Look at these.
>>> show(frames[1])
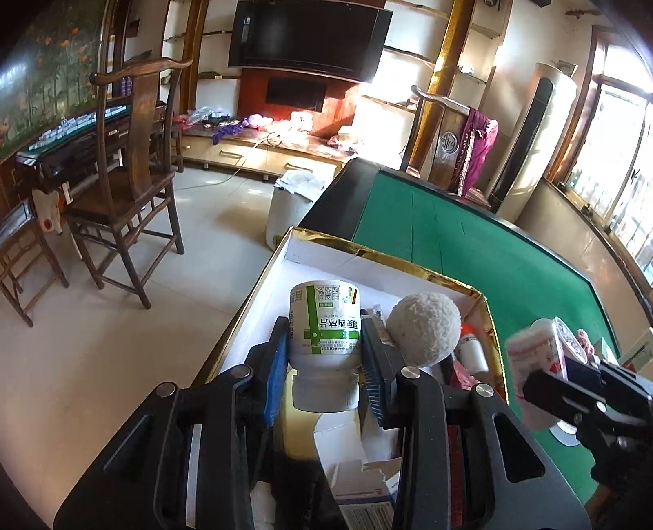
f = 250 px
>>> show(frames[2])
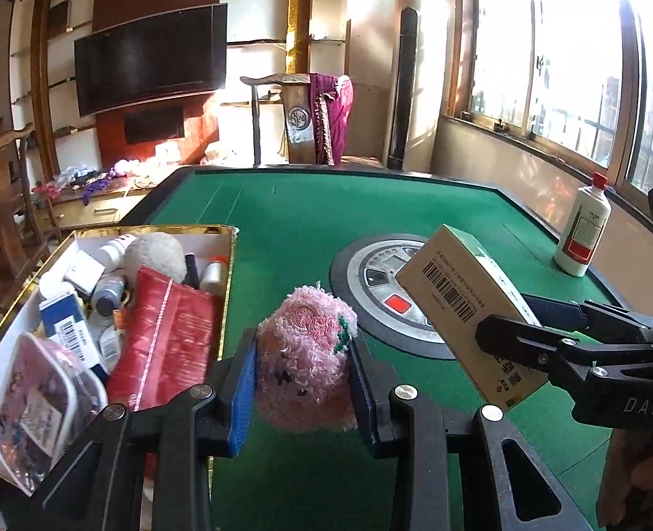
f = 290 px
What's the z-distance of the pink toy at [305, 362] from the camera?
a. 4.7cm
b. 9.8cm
b.
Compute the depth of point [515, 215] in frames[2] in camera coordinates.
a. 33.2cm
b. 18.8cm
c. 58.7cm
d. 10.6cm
c.
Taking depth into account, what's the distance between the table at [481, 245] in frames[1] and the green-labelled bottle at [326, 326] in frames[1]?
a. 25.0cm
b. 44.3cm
b.
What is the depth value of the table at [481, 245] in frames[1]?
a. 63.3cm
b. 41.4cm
b.
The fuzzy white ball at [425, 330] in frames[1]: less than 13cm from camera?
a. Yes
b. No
b.
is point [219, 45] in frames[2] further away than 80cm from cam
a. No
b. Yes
b.
